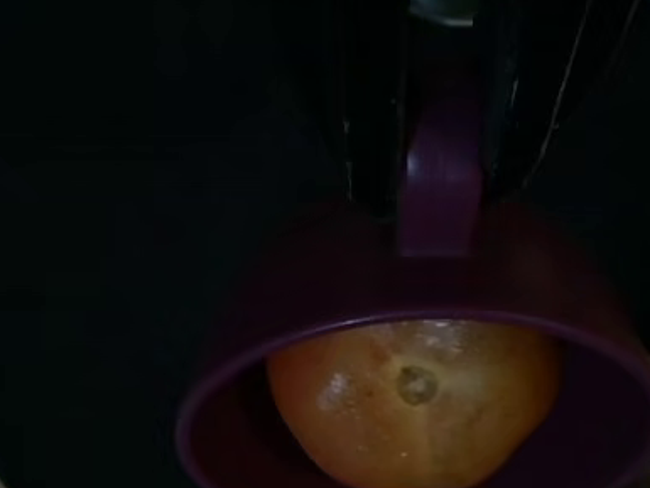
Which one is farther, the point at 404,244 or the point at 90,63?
the point at 90,63

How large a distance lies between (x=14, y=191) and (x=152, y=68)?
11.3cm

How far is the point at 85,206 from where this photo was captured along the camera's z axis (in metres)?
0.417

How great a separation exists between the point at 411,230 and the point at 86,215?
363 mm

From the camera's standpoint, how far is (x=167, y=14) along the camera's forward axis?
1.245 feet

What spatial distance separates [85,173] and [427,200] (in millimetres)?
361

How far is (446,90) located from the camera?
85mm

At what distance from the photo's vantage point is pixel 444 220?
0.286 ft

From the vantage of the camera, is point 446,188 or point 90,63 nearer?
point 446,188

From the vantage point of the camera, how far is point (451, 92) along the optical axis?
85 mm

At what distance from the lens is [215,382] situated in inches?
4.23

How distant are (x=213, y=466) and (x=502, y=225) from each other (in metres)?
0.071

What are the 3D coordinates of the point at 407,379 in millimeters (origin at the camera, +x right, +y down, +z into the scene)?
(14, 23, 114)

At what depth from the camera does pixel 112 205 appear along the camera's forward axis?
41.5cm

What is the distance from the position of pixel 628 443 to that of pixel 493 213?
5.8cm

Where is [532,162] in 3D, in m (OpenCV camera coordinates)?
(0.025, -0.010, 0.080)

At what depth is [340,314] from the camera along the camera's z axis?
0.287ft

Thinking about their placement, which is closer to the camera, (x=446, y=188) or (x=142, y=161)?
(x=446, y=188)

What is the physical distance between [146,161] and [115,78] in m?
0.048

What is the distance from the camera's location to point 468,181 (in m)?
0.083

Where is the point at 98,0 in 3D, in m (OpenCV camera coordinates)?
(-0.120, -0.129, 0.379)
